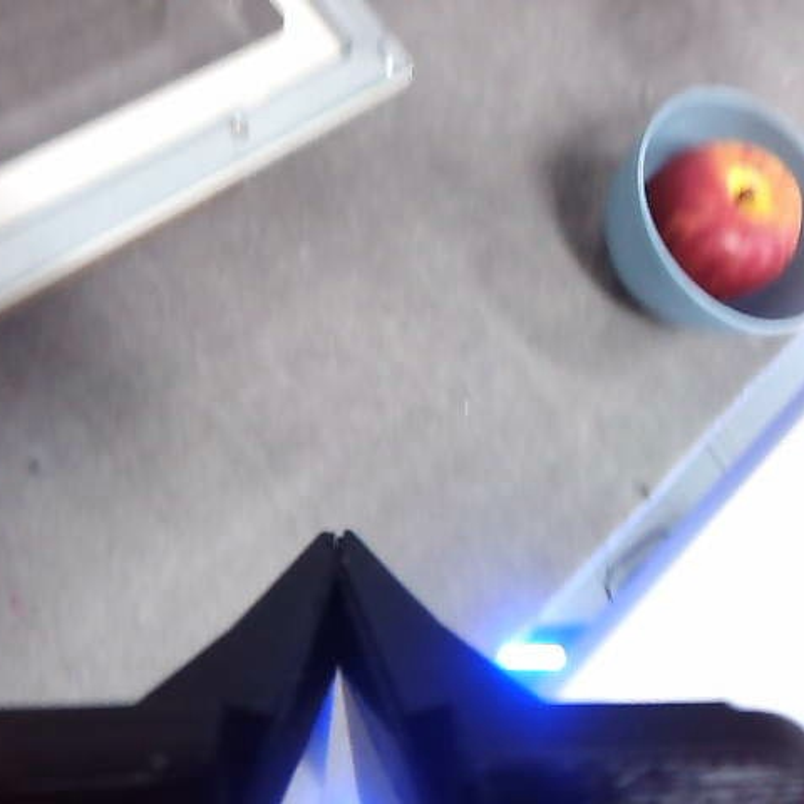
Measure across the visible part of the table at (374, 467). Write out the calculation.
True size ≈ 22.2 cm
Edge pixels: (189, 216), (497, 633)
Apparent size = √((497 − 189)² + (633 − 216)²) = 518 px
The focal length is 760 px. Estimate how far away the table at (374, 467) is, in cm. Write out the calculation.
Depth = focal length × true size / apparent size = 760 × 22.2 / 518 = 32.6 cm
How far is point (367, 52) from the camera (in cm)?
31.9
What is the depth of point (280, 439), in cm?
31.6
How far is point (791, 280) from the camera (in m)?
0.37
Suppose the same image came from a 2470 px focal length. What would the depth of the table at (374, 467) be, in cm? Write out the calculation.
Depth = focal length × true size / apparent size = 2470 × 22.2 / 518 = 105.9 cm
